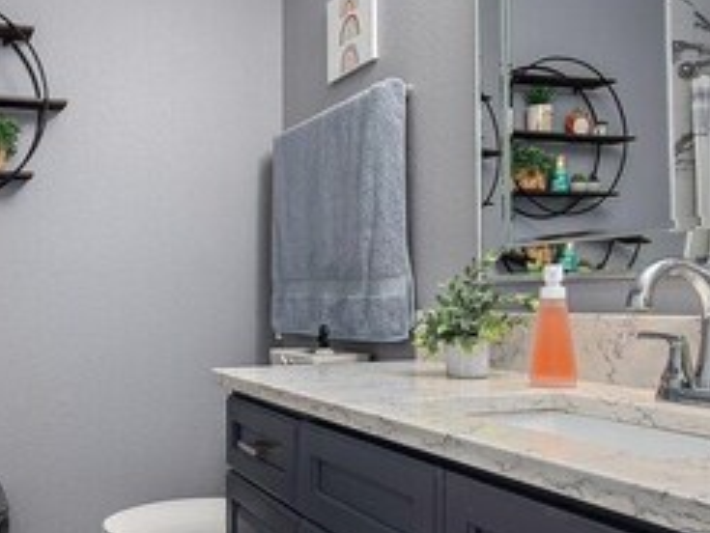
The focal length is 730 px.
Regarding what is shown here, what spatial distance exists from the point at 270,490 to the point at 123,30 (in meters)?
1.62

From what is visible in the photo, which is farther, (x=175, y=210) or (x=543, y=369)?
(x=175, y=210)

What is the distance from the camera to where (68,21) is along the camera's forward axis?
2.20 m

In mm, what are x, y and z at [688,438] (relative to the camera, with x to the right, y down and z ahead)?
(435, 247, 1139)

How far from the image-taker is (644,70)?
1453mm

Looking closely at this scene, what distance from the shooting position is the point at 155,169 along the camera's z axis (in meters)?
2.30

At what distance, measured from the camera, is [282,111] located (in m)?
2.57

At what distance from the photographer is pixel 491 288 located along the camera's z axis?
1633mm

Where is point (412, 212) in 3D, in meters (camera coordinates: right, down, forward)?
(0.11, -0.12, 1.96)

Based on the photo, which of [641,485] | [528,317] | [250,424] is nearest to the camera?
[641,485]

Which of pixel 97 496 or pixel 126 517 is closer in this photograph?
pixel 126 517

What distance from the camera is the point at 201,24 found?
2.44 metres

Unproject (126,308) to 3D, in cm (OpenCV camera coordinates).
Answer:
(-73, 13, 222)

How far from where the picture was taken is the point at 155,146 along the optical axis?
7.58ft

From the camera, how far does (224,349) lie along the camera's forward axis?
239 cm

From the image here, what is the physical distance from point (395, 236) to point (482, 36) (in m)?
0.47

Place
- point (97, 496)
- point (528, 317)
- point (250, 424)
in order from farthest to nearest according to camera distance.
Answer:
point (97, 496), point (528, 317), point (250, 424)

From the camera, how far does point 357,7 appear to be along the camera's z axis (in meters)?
2.14

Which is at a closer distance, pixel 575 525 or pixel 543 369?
pixel 575 525

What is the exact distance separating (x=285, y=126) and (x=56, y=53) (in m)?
0.79

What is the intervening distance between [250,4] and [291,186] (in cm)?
71

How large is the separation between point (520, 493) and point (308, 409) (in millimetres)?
449

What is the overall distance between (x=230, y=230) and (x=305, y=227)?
1.18 feet
